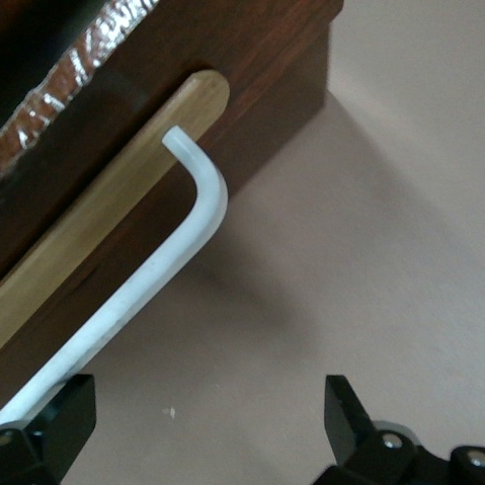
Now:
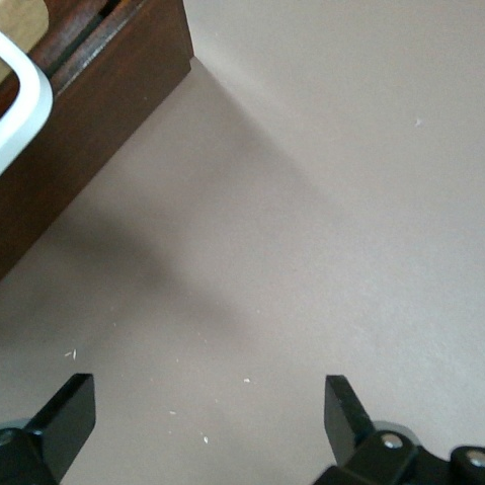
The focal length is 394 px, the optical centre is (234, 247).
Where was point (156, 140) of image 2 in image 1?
[280, 183]
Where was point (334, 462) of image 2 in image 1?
on the gripper
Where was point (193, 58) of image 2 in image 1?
[328, 94]
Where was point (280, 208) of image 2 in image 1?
[424, 269]
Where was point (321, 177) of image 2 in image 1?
[478, 236]
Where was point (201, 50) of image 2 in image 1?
[337, 82]
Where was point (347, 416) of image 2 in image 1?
on the gripper
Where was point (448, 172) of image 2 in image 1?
out of view
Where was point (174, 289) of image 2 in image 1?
[290, 352]
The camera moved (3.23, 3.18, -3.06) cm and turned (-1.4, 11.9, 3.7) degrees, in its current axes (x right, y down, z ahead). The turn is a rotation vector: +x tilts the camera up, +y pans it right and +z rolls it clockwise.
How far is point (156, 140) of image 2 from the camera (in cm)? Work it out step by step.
Same point in image 1: (280, 183)
Lens distortion: small
With the camera's turn undone = (280, 183) rotated by (1.4, -11.9, -3.7) degrees = (193, 173)
Disparity in x = 193 - 156 = 37 px
Pixels from centre = 193 - 234 = -41 px
Depth = (focal length * move right - pixels from centre * move ahead) / disparity = (394 * 3.23 - (-41) * (-3.06)) / 37 = (1272.62 - 125.46) / 37 = 1147.16 / 37 = 31.0 cm
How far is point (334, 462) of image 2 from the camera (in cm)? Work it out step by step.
Same point in image 1: it moves with the camera, so can't triangulate
Depth ≈ 29.4 cm
